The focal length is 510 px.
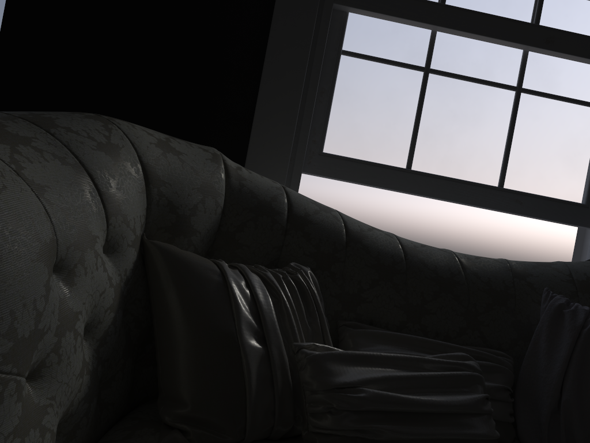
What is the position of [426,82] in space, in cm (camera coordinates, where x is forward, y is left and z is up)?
(226, -58, 66)

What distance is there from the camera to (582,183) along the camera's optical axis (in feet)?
7.61

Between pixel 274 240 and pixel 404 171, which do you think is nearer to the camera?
pixel 274 240

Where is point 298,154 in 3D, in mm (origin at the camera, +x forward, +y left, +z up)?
(2158, -16, 324)

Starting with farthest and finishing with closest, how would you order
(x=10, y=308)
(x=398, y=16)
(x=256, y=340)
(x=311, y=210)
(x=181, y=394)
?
(x=398, y=16)
(x=311, y=210)
(x=256, y=340)
(x=181, y=394)
(x=10, y=308)

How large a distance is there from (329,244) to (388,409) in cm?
62

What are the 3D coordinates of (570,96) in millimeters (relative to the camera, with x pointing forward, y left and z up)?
(2311, -1244, 613)

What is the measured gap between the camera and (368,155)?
2.26 meters

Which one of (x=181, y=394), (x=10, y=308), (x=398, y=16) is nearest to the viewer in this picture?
(x=10, y=308)

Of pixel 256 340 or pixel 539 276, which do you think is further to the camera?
pixel 539 276

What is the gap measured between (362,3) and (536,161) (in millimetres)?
1043

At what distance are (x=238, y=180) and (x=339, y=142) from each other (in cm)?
83

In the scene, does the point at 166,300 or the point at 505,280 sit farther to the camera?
the point at 505,280

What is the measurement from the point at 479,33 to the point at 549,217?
0.86 meters

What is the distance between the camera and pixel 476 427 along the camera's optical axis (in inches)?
45.4

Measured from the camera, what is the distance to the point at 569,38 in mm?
2225

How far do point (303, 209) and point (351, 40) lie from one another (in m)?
1.01

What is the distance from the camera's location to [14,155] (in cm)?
86

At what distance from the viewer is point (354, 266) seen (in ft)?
5.22

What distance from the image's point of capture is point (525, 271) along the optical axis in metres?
1.74

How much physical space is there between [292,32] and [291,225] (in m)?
0.98

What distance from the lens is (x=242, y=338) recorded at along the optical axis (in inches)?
44.0

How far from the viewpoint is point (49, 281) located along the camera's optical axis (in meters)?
0.79
